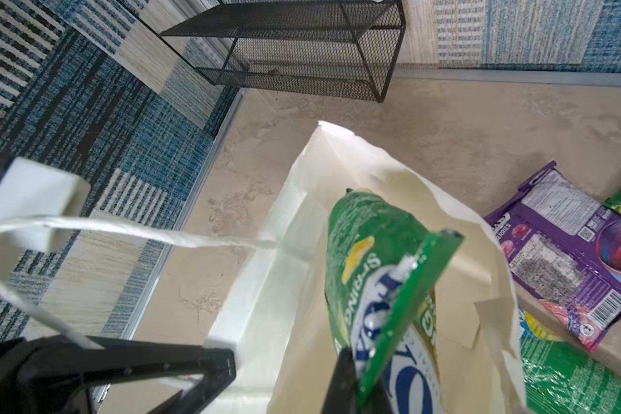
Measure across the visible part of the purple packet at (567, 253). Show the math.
Actual size ≈ 12.1 cm
Edge pixels: (530, 293), (610, 209)
Apparent size = √((610 − 530)² + (293 − 209)²) = 116 px
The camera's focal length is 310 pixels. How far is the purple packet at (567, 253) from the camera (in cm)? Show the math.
Distance = focal length × actual size ÷ apparent size = 310 × 12.1 ÷ 116 = 32.3 cm
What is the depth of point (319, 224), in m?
0.201
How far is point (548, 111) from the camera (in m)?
0.411
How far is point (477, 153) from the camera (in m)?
0.423
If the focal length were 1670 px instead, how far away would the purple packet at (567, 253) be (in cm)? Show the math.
Distance = focal length × actual size ÷ apparent size = 1670 × 12.1 ÷ 116 = 174.2 cm
